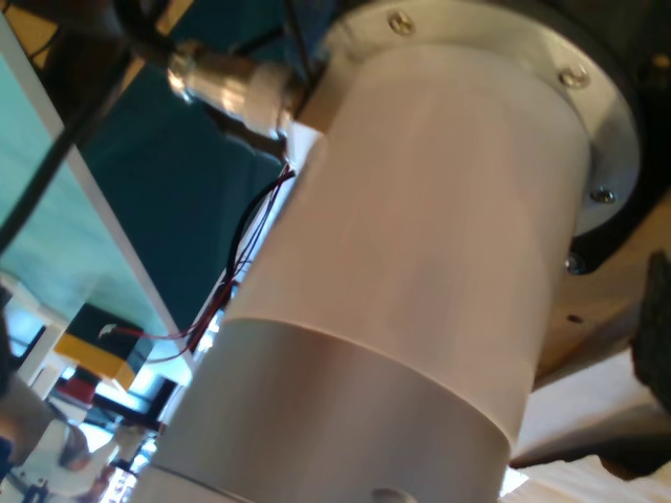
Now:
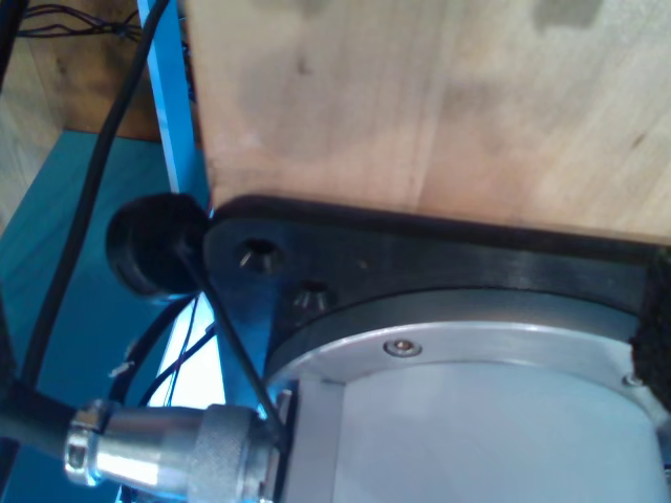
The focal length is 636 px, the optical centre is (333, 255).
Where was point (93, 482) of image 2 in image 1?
[188, 99]
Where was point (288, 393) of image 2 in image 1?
[321, 60]
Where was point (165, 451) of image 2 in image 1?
[232, 81]
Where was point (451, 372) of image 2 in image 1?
[433, 50]
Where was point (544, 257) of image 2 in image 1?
out of view
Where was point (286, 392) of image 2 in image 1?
[320, 59]
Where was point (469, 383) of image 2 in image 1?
[443, 57]
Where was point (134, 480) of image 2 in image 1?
[211, 99]
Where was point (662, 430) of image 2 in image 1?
[594, 143]
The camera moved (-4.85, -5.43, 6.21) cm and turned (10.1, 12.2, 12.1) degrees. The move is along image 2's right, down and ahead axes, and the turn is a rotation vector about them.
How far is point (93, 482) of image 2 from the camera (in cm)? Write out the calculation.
In image 1: (188, 99)
Lens distortion: small
Without the rotation = (188, 99) rotated by (-10.1, -12.2, -12.1) degrees = (22, 256)
Disparity in y = 256 - 482 = -226 px
Pixels from centre = 256 - 255 = 1 px
Depth = (focal length × move down - pixels from centre × move ahead) / disparity = (636 × (-5.43) - 1 × 6.21) / (-226) = (-3453.48 - 6.21) / (-226) = -3459.69 / (-226) = 15.3 cm
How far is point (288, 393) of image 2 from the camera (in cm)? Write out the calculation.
In image 1: (321, 60)
Lens distortion: small
Without the rotation = (321, 60) rotated by (-10.1, -12.2, -12.1) degrees = (157, 194)
Disparity in y = 194 - 393 = -199 px
Pixels from centre = 194 - 255 = -61 px
Depth = (focal length × move down - pixels from centre × move ahead) / disparity = (636 × (-5.43) - (-61) × 6.21) / (-199) = (-3453.48 - (-378.81)) / (-199) = -3074.67 / (-199) = 15.5 cm
